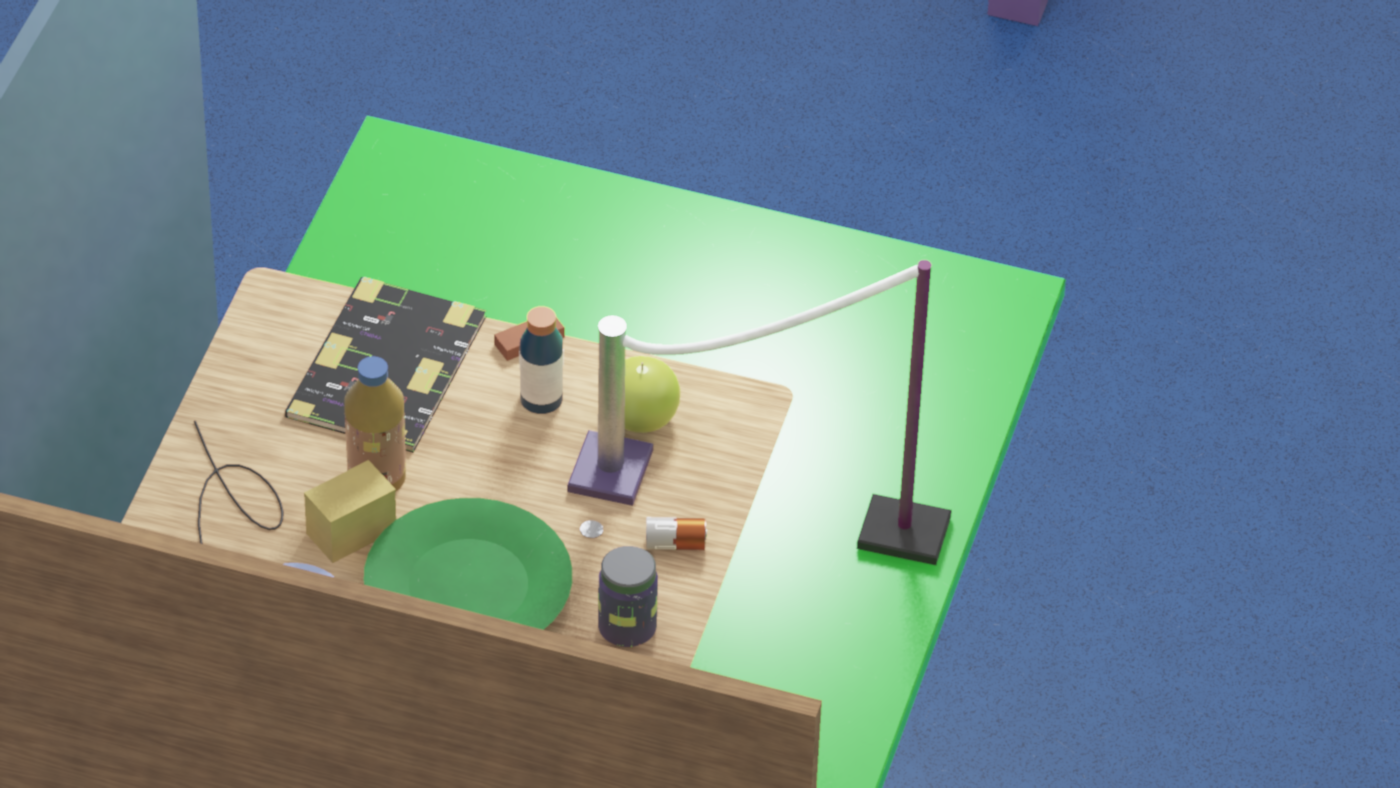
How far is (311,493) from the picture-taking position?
518.6cm

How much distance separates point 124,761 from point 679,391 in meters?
0.80

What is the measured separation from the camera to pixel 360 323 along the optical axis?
542.7 cm

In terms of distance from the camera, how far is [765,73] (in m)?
7.08

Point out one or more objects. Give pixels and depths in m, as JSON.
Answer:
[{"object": "bottle", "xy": [541, 362], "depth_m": 5.299}, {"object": "jar", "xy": [627, 596], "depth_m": 5.077}]

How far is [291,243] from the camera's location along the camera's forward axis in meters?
6.83

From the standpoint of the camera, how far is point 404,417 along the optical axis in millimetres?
5334

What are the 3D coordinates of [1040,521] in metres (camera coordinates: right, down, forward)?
(0.436, 0.163, 6.509)

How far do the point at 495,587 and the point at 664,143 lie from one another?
1.88 metres

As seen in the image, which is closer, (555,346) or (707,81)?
(555,346)

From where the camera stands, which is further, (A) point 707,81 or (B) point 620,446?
(A) point 707,81

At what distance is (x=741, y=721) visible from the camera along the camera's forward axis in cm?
450.5

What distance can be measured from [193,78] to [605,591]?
946 millimetres

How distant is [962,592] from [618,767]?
1.86m

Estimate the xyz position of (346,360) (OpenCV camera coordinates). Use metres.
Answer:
(-0.375, -0.036, 5.389)

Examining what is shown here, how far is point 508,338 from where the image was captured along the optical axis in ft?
17.74

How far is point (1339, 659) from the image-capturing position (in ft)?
20.86
